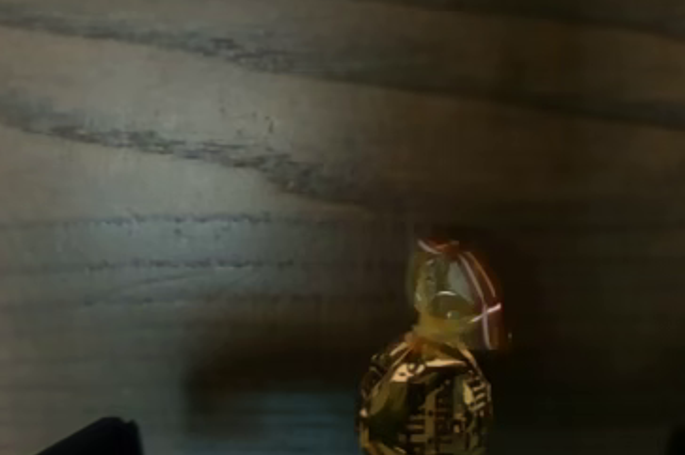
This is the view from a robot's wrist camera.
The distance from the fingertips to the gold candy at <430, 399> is 0.5 cm.
